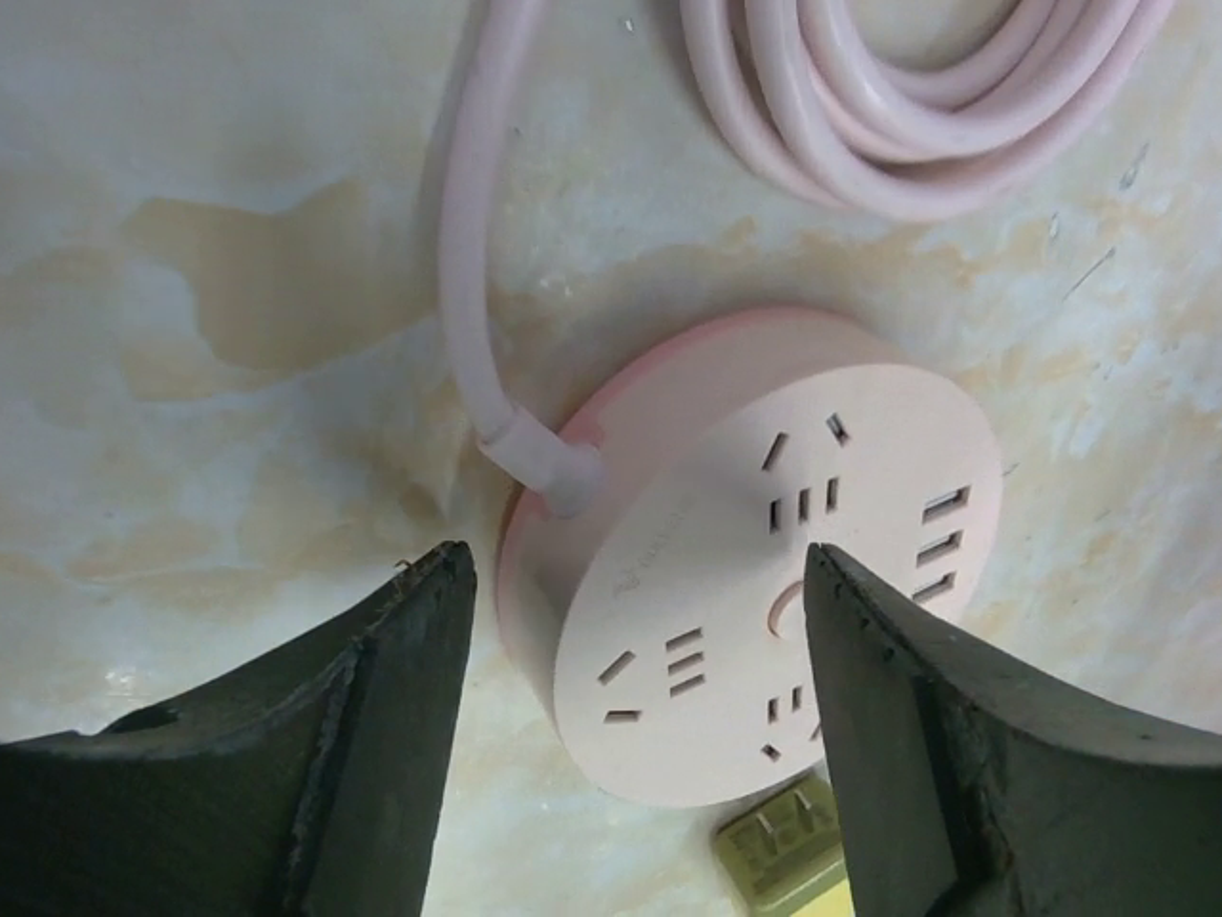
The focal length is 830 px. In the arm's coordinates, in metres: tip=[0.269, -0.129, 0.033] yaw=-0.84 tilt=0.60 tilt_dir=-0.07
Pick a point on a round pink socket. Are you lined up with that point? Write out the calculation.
Round pink socket: pixel (770, 574)
Spot straight below the gripper: (637, 565)
Error right in the image ≈ 0.024 m
Error up in the image ≈ -0.006 m
Image right, in the arm's axes = (cos(yaw), sin(yaw)) = (cos(-0.84), sin(-0.84)) = (0.667, -0.745)
Image up, in the arm's axes = (-sin(yaw), cos(yaw)) = (0.745, 0.667)
Move = error right × image right + error up × image up = 0.024 × (0.667, -0.745) + (-0.006) × (0.745, 0.667) = (0.012, -0.022) m
Target = tip + move = (0.269, -0.129) + (0.012, -0.022) = (0.281, -0.151) m
Length of the move = √(0.012² + (-0.022)²) = 0.025 m
Lined up (within 0.02 m)? 0.025 ≥ 0.02, so no
